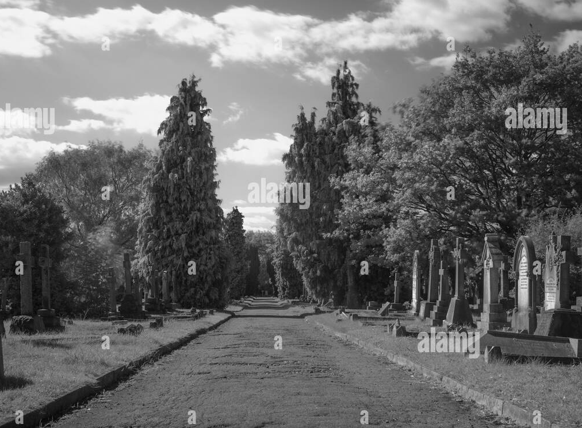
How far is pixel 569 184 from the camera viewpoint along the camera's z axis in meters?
25.3

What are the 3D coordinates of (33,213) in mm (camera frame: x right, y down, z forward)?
(-12363, -27, 28176)

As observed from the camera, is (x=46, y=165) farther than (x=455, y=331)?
Yes

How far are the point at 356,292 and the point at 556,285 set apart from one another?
27.2 m

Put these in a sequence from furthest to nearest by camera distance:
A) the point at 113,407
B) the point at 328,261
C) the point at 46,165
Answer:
1. the point at 46,165
2. the point at 328,261
3. the point at 113,407

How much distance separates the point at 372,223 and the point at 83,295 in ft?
55.6

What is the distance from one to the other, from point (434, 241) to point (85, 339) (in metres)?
15.9

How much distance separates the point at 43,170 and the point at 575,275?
1660 inches

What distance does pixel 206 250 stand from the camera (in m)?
40.4

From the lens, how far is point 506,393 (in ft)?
26.1

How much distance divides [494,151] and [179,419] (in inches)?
907

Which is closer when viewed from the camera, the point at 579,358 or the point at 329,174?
the point at 579,358

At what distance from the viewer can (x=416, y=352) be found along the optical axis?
13121 millimetres

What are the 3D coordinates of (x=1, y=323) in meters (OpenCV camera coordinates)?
(-6.36, 2.41, 12.85)

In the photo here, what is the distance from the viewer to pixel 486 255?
17312 millimetres

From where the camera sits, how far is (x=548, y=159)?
25270 mm

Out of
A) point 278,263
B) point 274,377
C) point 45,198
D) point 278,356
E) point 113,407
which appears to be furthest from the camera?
point 278,263

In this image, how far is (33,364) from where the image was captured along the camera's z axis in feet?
33.1

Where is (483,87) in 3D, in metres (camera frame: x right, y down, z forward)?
(9.07, -5.95, 28.09)

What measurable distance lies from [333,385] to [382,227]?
27102mm

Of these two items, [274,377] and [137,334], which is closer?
[274,377]

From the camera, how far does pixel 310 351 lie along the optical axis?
14703 millimetres

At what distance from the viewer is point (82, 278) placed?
2985 centimetres
